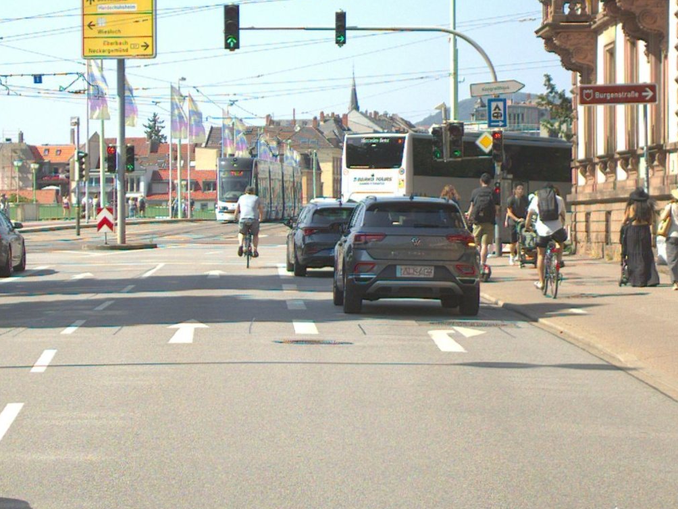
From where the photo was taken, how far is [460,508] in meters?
11.3

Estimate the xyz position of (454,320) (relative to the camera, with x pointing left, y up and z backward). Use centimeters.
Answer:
(-138, -78, -2781)

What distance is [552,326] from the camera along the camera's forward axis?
27.0 meters

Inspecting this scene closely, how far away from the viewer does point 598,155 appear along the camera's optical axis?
56.4 m

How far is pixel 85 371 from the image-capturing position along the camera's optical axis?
63.6 ft

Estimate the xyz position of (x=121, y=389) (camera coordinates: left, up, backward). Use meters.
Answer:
(1.68, -1.04, -17.91)

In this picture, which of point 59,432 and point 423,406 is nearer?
point 59,432

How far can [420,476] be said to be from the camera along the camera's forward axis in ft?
41.0

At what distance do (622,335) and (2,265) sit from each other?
1976cm

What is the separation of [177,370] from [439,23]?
131 feet

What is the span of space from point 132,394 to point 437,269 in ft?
41.1

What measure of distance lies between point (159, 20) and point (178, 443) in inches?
2279

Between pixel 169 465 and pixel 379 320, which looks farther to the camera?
pixel 379 320

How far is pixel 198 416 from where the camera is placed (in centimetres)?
1555

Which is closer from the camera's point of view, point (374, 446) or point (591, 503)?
point (591, 503)

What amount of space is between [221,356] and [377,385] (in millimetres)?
3207

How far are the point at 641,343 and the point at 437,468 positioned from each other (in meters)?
10.9

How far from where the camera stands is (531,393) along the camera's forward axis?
17866 mm

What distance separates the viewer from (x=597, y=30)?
5472 centimetres

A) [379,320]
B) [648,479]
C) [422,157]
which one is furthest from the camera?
[422,157]

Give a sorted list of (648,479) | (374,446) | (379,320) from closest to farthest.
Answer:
(648,479) → (374,446) → (379,320)

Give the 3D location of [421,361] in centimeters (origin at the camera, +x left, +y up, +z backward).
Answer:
(-74, -96, -2083)

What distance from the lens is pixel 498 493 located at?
11.8 metres
